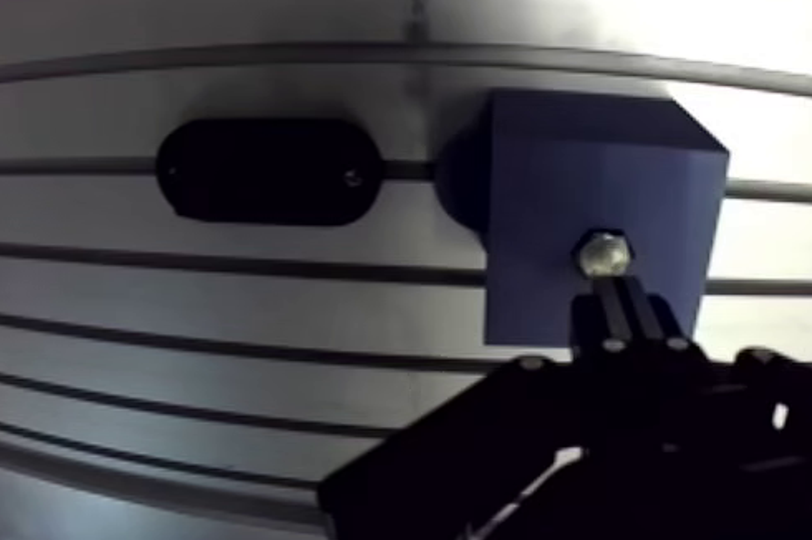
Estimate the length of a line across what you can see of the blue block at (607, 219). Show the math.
True size ≈ 7.3 cm
Opposite edges: (489, 217), (716, 221)
Size in pixels = √((716 − 489)² + (221 − 217)²) = 227 px
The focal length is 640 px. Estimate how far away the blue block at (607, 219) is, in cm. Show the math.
Depth = focal length × true size / size in pixels = 640 × 7.3 / 227 = 20.6 cm
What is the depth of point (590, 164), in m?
0.191
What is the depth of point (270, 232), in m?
0.277
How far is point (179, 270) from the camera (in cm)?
28.6
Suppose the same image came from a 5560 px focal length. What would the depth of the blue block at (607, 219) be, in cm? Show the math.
Depth = focal length × true size / size in pixels = 5560 × 7.3 / 227 = 178.8 cm
